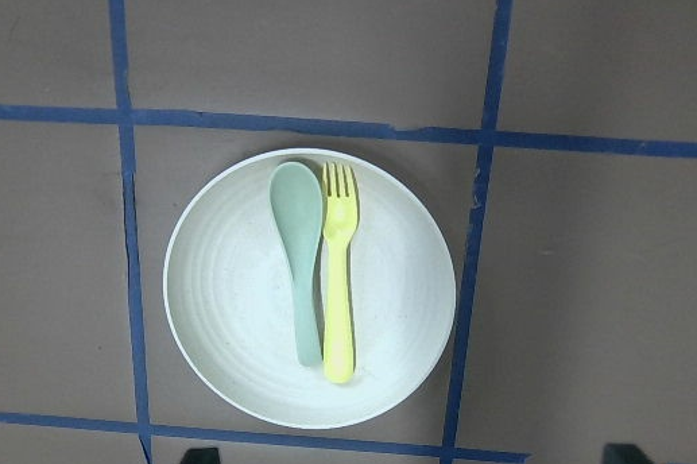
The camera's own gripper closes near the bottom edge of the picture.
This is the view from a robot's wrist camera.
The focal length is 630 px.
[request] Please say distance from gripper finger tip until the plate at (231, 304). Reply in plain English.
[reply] About 32.3 cm.
